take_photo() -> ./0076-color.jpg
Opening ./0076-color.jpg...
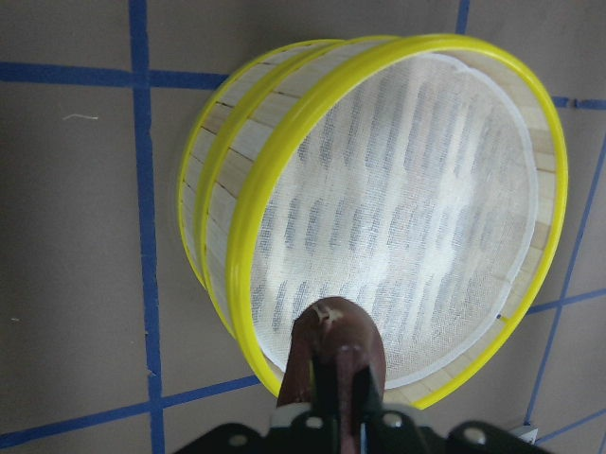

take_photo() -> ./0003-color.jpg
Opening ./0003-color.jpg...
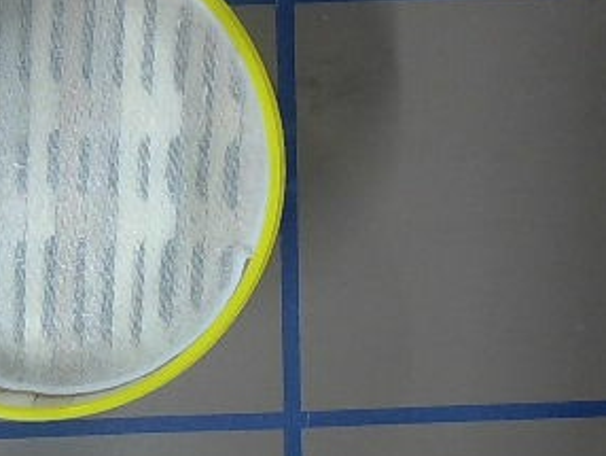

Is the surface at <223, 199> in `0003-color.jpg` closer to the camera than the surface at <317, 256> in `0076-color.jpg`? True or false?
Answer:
False.
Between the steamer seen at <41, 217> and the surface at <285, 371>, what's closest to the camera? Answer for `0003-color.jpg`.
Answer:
steamer seen at <41, 217>
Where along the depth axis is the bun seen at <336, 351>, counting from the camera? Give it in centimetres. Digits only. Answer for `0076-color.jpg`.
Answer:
13.7
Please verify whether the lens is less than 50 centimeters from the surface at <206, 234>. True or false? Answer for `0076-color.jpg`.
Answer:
True.
